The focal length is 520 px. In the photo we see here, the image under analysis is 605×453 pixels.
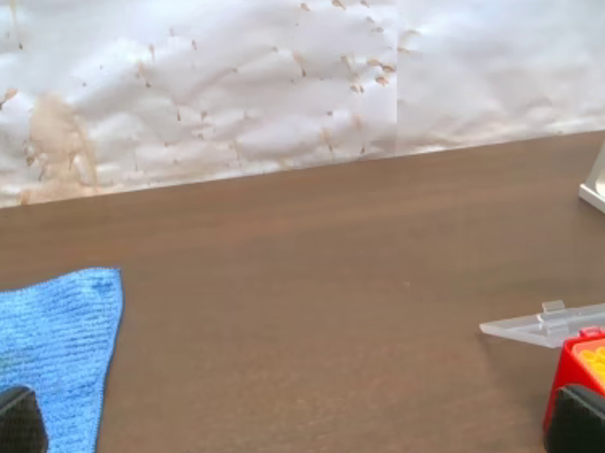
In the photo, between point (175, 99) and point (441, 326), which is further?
point (175, 99)

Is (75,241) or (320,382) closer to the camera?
(320,382)

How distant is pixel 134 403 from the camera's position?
1.051 feet

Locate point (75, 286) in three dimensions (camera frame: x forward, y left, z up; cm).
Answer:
(42.1, 18.6, -4.9)

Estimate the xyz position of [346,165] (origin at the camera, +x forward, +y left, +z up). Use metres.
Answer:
(0.632, -0.052, 0.074)

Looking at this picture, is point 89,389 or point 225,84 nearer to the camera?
point 89,389

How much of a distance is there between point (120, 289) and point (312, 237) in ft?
0.574

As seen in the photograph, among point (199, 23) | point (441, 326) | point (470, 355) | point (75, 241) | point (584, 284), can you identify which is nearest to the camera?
point (470, 355)

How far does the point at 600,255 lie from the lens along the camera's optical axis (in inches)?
17.60

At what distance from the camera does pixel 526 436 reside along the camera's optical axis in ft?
0.964

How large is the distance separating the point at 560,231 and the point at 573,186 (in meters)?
0.105

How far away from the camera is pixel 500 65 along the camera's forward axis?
2.094 feet

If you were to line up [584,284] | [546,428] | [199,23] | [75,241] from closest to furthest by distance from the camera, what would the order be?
1. [546,428]
2. [584,284]
3. [75,241]
4. [199,23]

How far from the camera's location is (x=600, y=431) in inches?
3.11

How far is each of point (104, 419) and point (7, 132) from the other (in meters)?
0.362

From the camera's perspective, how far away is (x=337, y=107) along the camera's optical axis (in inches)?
24.01

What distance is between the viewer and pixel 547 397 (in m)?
0.318

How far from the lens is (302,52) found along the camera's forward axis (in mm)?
575

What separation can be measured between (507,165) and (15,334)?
53.0 centimetres

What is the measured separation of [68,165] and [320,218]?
28.3 centimetres

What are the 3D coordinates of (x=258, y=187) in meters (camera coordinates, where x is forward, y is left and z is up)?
(0.586, 0.049, 0.043)

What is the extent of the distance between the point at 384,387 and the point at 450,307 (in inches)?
3.87

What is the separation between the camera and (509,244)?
46.7 centimetres
